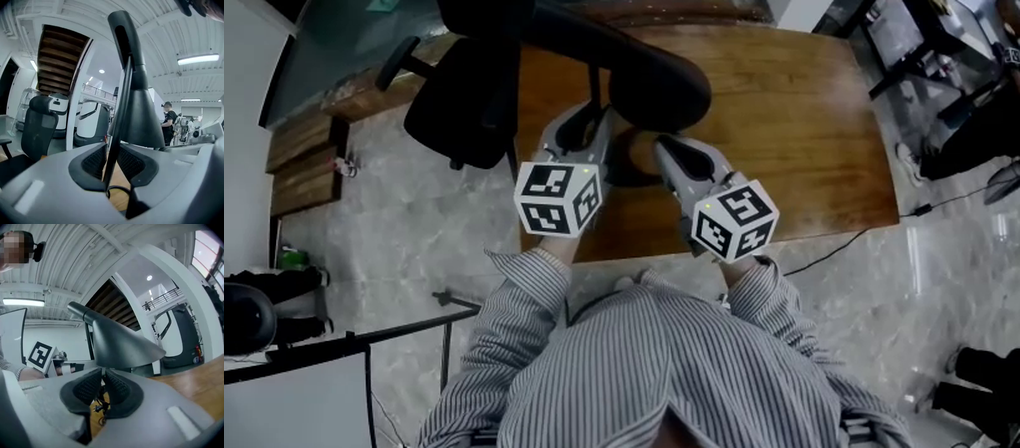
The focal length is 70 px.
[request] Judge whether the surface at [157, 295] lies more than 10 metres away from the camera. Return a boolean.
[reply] False
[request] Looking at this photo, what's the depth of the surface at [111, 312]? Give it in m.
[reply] 2.55 metres.
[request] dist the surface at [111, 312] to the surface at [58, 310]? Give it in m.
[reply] 2.12 metres.
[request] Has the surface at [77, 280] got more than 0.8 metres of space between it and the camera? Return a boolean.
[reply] True
